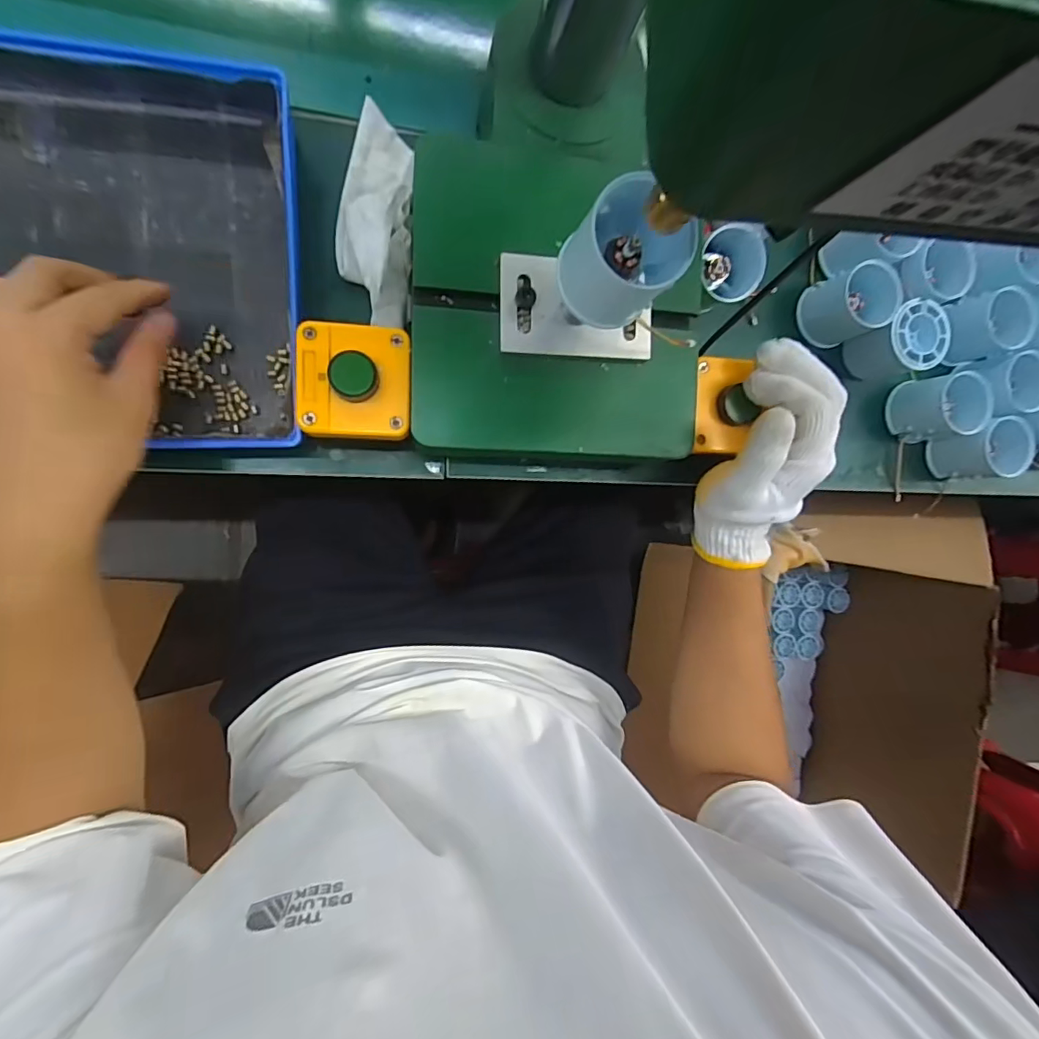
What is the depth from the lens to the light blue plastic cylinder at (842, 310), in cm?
42.4
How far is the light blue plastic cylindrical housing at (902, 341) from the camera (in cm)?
43.3
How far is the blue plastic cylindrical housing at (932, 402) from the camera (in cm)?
44.4
